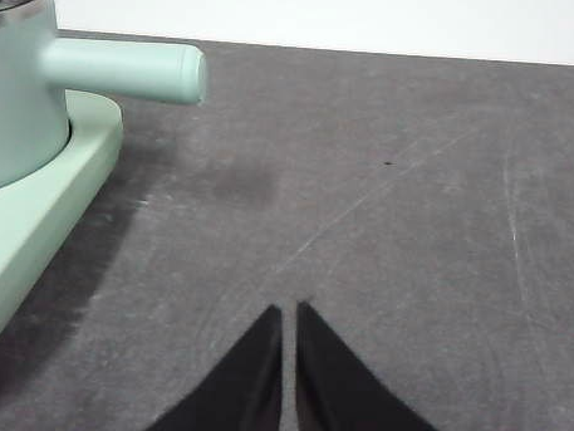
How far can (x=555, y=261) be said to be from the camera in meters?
0.362

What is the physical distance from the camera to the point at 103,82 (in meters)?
0.292

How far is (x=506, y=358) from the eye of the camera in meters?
0.291

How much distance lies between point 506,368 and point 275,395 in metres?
0.214

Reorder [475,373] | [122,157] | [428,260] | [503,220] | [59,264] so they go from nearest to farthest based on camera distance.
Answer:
[475,373]
[59,264]
[428,260]
[503,220]
[122,157]

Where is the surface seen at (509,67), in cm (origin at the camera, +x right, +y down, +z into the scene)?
(27.2, -18.2, 68.9)

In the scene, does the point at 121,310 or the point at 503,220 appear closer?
the point at 121,310

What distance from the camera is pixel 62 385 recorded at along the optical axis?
260 millimetres

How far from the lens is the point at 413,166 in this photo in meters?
0.456

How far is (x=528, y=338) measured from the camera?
0.304 m

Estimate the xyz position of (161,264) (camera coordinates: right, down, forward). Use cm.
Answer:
(-7.4, 2.9, 33.5)

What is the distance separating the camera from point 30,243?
0.264m

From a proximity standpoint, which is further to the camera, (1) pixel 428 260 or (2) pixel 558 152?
(2) pixel 558 152

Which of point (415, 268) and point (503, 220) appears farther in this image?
point (503, 220)

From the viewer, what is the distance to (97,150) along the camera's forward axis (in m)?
0.336

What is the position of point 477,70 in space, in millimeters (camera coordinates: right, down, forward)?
(227, -172, 667)

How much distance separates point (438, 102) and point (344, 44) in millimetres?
181

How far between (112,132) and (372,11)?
17.11 inches

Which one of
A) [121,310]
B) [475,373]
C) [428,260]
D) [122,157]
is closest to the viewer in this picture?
[475,373]

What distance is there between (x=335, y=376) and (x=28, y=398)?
0.210 m

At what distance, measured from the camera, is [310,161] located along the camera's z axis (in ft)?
1.487

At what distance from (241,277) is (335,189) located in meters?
0.123

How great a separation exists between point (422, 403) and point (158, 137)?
12.04 inches
